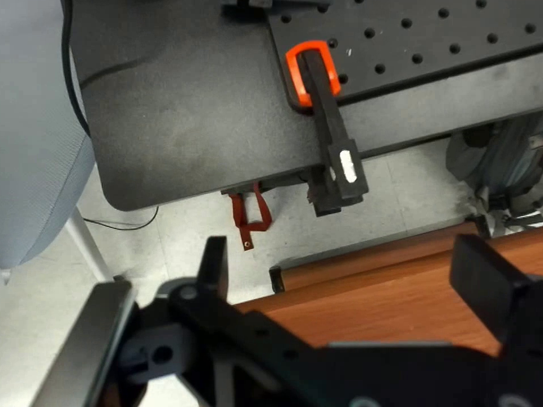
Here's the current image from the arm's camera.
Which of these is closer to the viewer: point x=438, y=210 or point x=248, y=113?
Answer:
Point x=248, y=113
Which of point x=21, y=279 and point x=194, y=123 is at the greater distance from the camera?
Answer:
Point x=21, y=279
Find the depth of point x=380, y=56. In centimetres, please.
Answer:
27.7 centimetres
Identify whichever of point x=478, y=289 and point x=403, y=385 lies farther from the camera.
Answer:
Point x=478, y=289
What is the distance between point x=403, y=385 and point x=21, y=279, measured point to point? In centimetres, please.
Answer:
121.0 centimetres
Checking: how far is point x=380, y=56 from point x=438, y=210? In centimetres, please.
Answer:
85.4 centimetres
